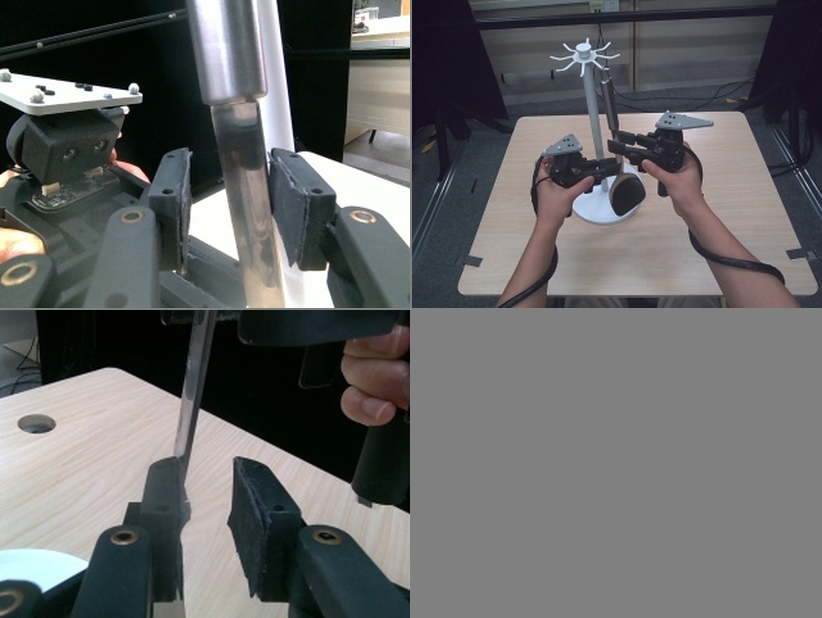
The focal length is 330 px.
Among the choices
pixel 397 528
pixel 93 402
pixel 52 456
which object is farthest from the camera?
pixel 93 402

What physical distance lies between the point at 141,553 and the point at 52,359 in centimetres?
150.9

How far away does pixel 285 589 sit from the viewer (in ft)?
0.266

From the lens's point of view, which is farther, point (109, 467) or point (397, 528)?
point (397, 528)

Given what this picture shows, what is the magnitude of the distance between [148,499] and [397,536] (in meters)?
0.474

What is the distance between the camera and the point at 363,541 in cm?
43.6

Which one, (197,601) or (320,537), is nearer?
(320,537)

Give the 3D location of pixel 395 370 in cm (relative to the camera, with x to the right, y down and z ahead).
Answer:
(9.0, -4.4, 16.4)

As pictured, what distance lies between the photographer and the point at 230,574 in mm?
337

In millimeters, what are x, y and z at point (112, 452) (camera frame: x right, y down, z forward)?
(-127, -16, 440)

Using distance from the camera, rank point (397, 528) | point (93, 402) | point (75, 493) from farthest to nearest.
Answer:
point (93, 402) → point (397, 528) → point (75, 493)

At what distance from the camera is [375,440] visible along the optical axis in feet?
0.642

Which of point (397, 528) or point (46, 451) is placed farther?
point (397, 528)

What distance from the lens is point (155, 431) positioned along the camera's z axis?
510 millimetres

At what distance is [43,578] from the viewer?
266 mm

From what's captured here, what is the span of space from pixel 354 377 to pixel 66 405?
0.435m

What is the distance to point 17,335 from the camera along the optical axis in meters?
1.659

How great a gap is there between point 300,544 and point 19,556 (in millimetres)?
280

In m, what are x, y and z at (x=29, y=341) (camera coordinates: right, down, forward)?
(-1.062, -0.744, 1.906)

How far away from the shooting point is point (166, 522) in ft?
0.258

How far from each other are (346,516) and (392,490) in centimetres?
28.3

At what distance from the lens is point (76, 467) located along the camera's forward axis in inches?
15.60
